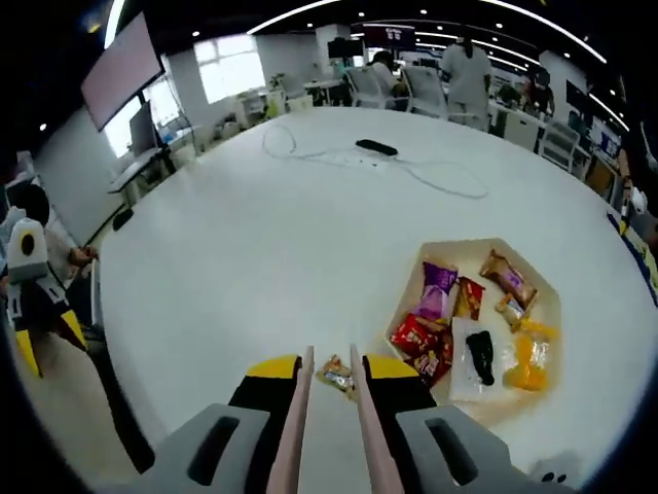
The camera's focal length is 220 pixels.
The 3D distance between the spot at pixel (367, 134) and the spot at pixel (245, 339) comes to 60 centimetres.
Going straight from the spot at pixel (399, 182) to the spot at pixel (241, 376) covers 38 centimetres.
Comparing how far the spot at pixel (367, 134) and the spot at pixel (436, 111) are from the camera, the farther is the spot at pixel (436, 111).
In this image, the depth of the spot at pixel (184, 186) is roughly 51 centimetres.
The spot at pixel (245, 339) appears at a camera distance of 20 centimetres.
